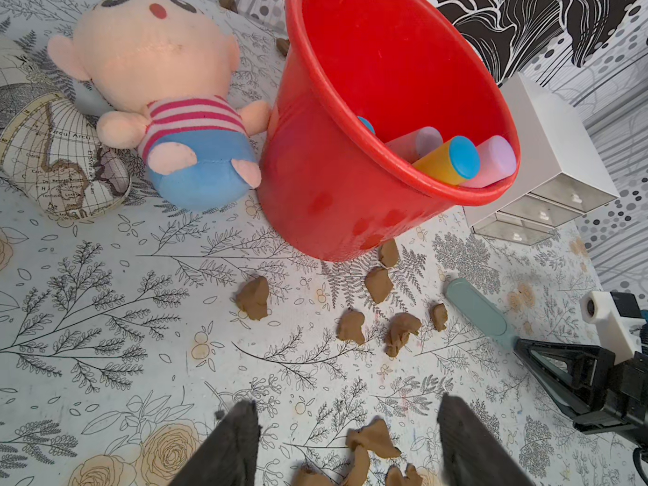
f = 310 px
(1) Say how far the point at 432,300 is from the globe-print cylinder at 21,120. Tell me briefly.
Solution: Estimated: 40.8 cm.
(2) Not the pixel distance, the real one: how far is the red bucket at 326,184 from the point at 574,164? Tell me briefly.
Solution: ~37.3 cm
(3) Does the camera see the teal brush at 477,313 from a shorter distance than the plush doll at 181,110? True or false?
Solution: False.
(4) Could you estimate how far the red bucket at 326,184 is from the camera? Tell me briefly.
Solution: Looks like 21.9 cm.
(5) How far from the camera would you say the globe-print cylinder at 21,120 is? Answer in a sentence.
Solution: The depth is 23.0 cm.
(6) Is the point at 123,224 in excess of 17 cm from the lens? True or false?
Solution: True.
